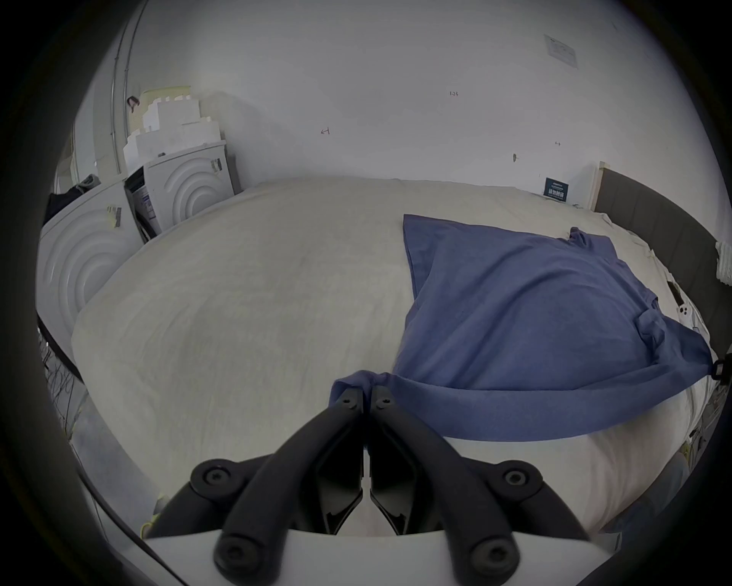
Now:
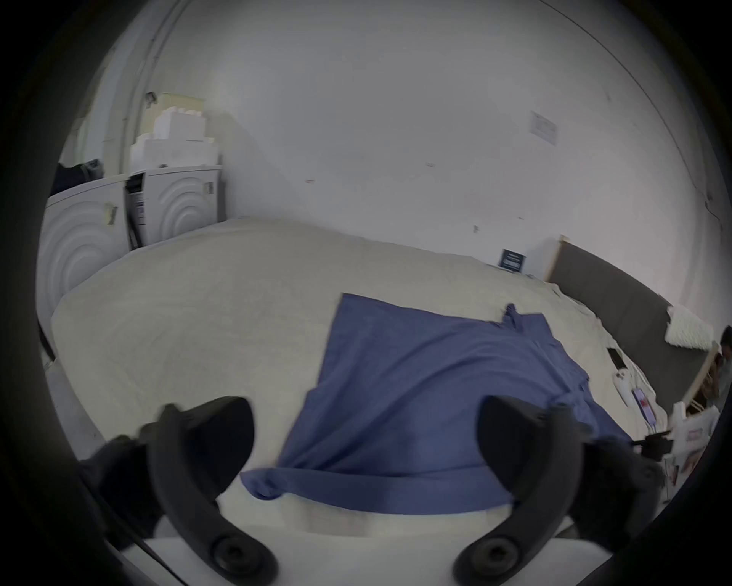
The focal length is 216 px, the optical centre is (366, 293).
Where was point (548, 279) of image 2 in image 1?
[594, 209]
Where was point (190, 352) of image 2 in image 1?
[212, 321]
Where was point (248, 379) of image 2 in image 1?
[294, 339]
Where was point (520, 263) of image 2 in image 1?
[564, 192]
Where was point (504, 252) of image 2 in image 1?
[548, 181]
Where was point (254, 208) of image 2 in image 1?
[270, 174]
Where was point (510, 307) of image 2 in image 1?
[574, 229]
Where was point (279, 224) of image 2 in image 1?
[301, 181]
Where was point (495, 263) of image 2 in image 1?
[540, 193]
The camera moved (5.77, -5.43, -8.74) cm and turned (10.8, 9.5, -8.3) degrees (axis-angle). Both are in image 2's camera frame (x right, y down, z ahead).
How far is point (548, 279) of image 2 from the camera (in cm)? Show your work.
In image 1: (594, 209)
Lens distortion: too large to triangulate
Depth ≈ 105.5 cm
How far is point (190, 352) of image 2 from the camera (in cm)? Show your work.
In image 1: (212, 321)
Lens distortion: too large to triangulate
Depth ≈ 27.2 cm
